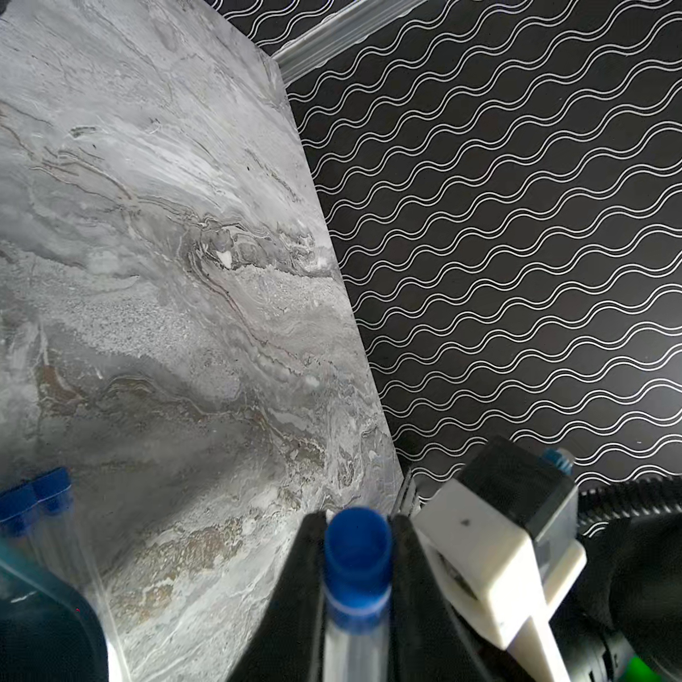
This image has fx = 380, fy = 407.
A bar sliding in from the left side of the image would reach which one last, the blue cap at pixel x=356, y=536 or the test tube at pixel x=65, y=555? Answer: the blue cap
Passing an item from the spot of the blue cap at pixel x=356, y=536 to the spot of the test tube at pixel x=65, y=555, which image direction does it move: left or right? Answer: left
